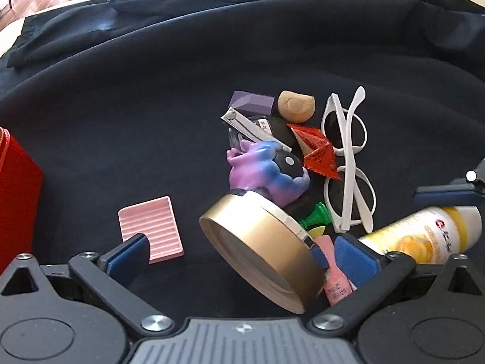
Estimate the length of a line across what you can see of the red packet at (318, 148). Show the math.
Physical size ≈ 2.4 cm
Endpoints: (303, 155), (331, 143)
Apparent size = √((331 − 303)² + (155 − 143)²) = 30 px
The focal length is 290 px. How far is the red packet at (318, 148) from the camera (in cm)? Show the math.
Depth = focal length × physical size ÷ apparent size = 290 × 2.4 ÷ 30 = 23.2 cm
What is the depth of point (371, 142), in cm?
23.7
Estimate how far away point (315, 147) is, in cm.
21.9
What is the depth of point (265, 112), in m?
0.24
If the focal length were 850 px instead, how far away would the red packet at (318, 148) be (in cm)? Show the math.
Depth = focal length × physical size ÷ apparent size = 850 × 2.4 ÷ 30 = 68.0 cm
